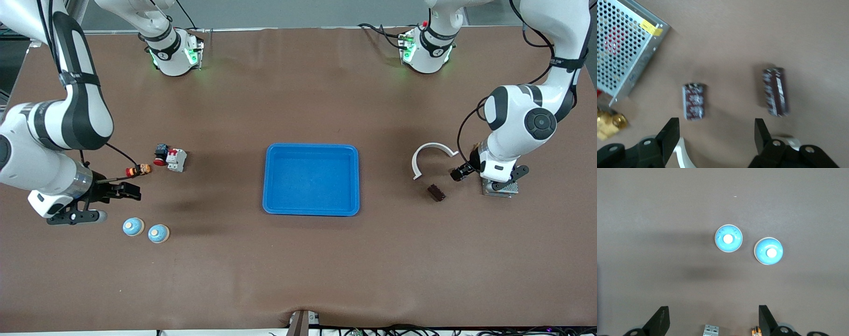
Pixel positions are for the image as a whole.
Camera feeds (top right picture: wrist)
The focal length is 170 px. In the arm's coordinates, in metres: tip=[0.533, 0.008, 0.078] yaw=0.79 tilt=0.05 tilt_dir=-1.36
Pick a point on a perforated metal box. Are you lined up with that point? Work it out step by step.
Perforated metal box: pixel (619, 55)
Spot straight below the gripper: (721, 101)
Gap right in the image ≈ -0.128 m
Gap up in the image ≈ 0.074 m
Image right, in the arm's axes = (cos(yaw), sin(yaw)) = (cos(0.79), sin(0.79)) = (0.704, 0.710)
Image up, in the arm's axes = (-sin(yaw), cos(yaw)) = (-0.710, 0.704)
Move = gap right · image right + gap up · image up = -0.128 · (0.704, 0.710) + 0.074 · (-0.710, 0.704) = (-0.143, -0.039) m
New position = tip + move = (0.533, 0.008) + (-0.143, -0.039) = (0.390, -0.031) m
Length of the move = √((-0.143)² + (-0.039)²) = 0.148 m
Lined up (within 0.02 m)? 0.148 ≥ 0.02, so no
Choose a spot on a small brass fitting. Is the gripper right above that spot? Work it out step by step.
Small brass fitting: pixel (606, 122)
Spot straight below the gripper: (721, 101)
Gap right in the image ≈ -0.168 m
Gap up in the image ≈ -0.024 m
Image right, in the arm's axes = (cos(yaw), sin(yaw)) = (cos(0.79), sin(0.79)) = (0.704, 0.710)
Image up, in the arm's axes = (-sin(yaw), cos(yaw)) = (-0.710, 0.704)
Move = gap right · image right + gap up · image up = -0.168 · (0.704, 0.710) + (-0.024) · (-0.710, 0.704) = (-0.101, -0.136) m
New position = tip + move = (0.533, 0.008) + (-0.101, -0.136) = (0.432, -0.128) m
Length of the move = √((-0.101)² + (-0.136)²) = 0.169 m
Lined up (within 0.02 m)? 0.169 ≥ 0.02, so no
